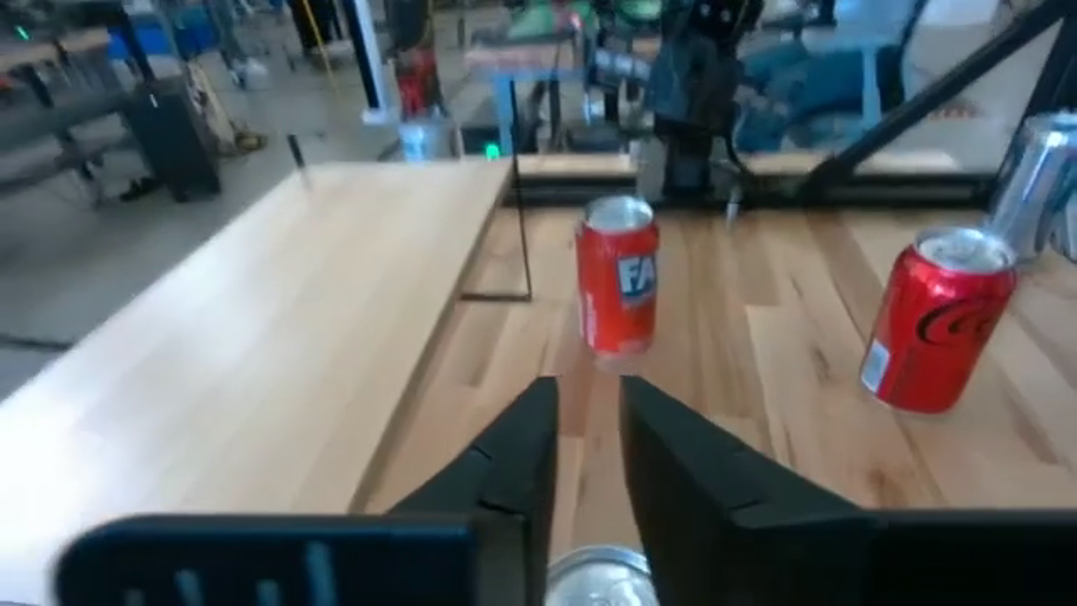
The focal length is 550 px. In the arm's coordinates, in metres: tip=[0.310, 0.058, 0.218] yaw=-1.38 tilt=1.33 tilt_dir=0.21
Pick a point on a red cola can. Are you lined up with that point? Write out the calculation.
Red cola can: at (951, 287)
Spot straight below the gripper: below the picture
Gap right in the picture ≈ 0.231 m
Gap up in the picture ≈ 0.203 m
Picture right, in the arm's axes = (cos(yaw), sin(yaw)) = (cos(-1.38), sin(-1.38)) = (0.190, -0.982)
Picture up, in the arm's axes = (-sin(yaw), cos(yaw)) = (0.982, 0.190)
Move = gap right × picture right + gap up × picture up = 0.231 × (0.190, -0.982) + 0.203 × (0.982, 0.190) = (0.243, -0.188) m
Target = tip + move = (0.310, 0.058) + (0.243, -0.188) = (0.553, -0.130) m
Distance to move = √(0.243² + (-0.188)²) = 0.307 m
Lined up (within 0.02 m)? 0.307 ≥ 0.02, so no
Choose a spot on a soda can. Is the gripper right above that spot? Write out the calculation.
Soda can: at (599, 574)
Spot straight below the gripper: below the picture
Gap right in the picture ≈ 0.001 m
Gap up in the picture ≈ 0.026 m
Picture right, in the arm's axes = (cos(yaw), sin(yaw)) = (cos(-1.38), sin(-1.38)) = (0.190, -0.982)
Picture up, in the arm's axes = (-sin(yaw), cos(yaw)) = (0.982, 0.190)
Move = gap right × picture right + gap up × picture up = 0.001 × (0.190, -0.982) + 0.026 × (0.982, 0.190) = (0.026, 0.004) m
Target = tip + move = (0.310, 0.058) + (0.026, 0.004) = (0.336, 0.062) m
Distance to move = √(0.026² + 0.004²) = 0.026 m
Lined up (within 0.02 m)? 0.026 ≥ 0.02, so no
